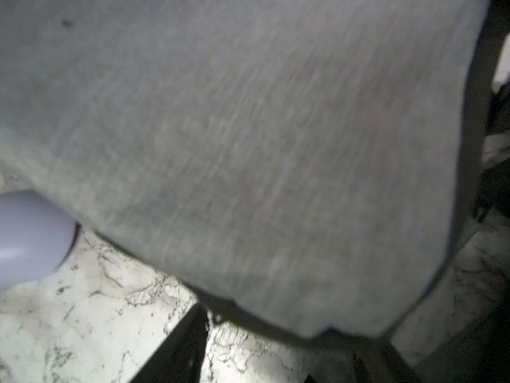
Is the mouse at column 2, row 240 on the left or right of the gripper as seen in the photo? Left.
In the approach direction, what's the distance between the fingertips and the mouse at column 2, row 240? 5.3 cm.
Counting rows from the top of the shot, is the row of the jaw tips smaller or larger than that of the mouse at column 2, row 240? Larger.
